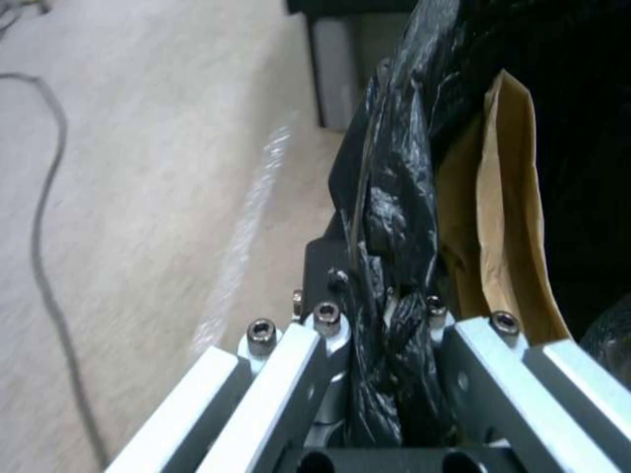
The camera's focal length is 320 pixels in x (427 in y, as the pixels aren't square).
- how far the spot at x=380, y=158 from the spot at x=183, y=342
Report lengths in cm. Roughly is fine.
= 40
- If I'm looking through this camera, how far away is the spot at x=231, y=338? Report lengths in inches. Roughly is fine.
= 17
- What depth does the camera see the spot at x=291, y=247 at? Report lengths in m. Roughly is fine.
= 0.49
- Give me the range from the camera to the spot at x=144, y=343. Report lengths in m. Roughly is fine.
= 0.44
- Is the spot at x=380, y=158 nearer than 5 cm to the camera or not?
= No.
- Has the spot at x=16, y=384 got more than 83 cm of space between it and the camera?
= No.
